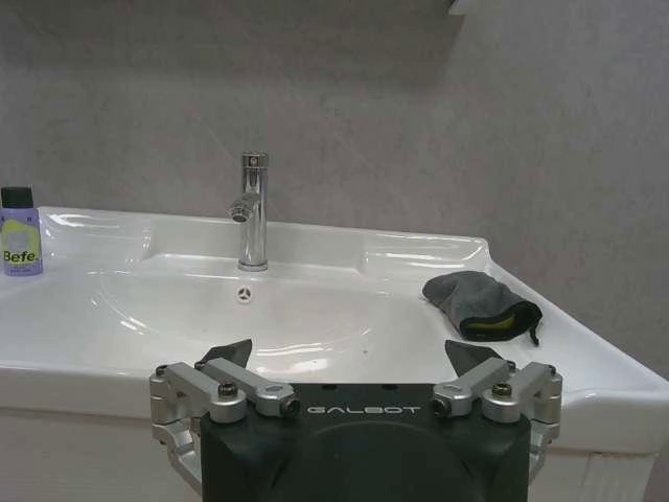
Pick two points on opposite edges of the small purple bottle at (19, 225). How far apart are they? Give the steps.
True span ~ 12.1 cm
Opposite edges: (17, 187), (23, 275)
Span in pixels = sqrt((23 - 17)**2 + (275 - 187)**2) = 88 px
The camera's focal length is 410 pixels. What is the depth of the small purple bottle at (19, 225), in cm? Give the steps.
Distance = focal length * true span / span in pixels = 410 * 12.1 / 88 = 56.4 cm
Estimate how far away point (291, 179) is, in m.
0.725
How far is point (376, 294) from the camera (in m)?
0.635
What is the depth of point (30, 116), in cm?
70.7
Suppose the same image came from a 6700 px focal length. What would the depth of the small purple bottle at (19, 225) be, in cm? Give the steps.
Distance = focal length * true span / span in pixels = 6700 * 12.1 / 88 = 921.2 cm
